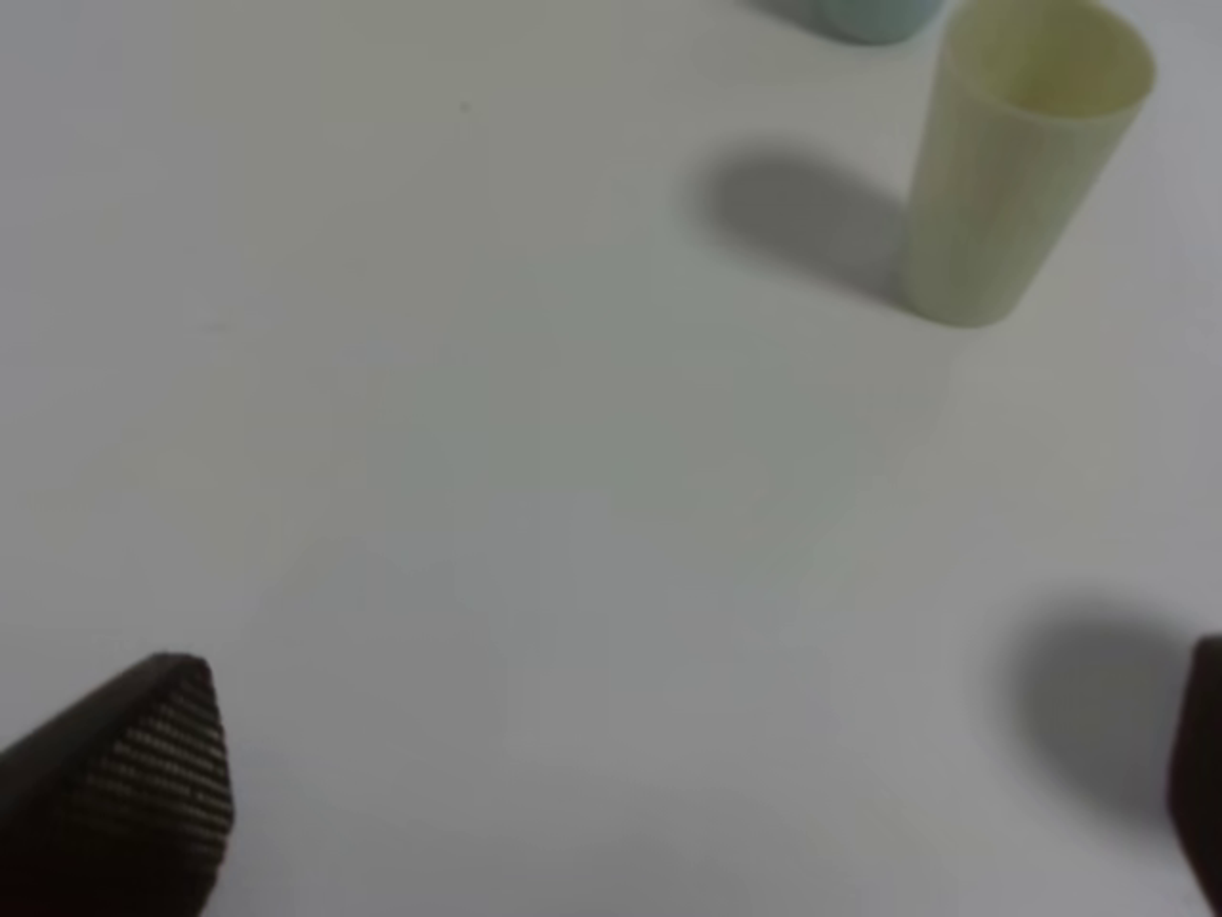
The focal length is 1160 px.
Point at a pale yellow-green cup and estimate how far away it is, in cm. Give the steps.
Pixel: (1012, 161)
Edges: (929, 108), (1081, 203)
Apparent size = √((1081 - 929)² + (203 - 108)²) = 179 px
True size ≈ 5.3 cm
Depth = focal length × true size / apparent size = 1160 × 5.3 / 179 = 34.3 cm
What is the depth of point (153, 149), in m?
0.45
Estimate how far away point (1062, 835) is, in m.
0.29
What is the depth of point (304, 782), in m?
0.29
